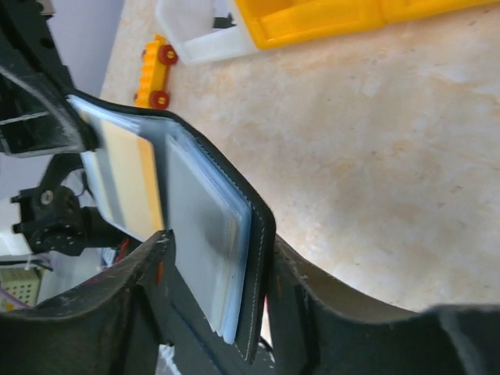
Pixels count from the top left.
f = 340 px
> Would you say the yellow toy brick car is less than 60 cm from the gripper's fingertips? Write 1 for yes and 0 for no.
1
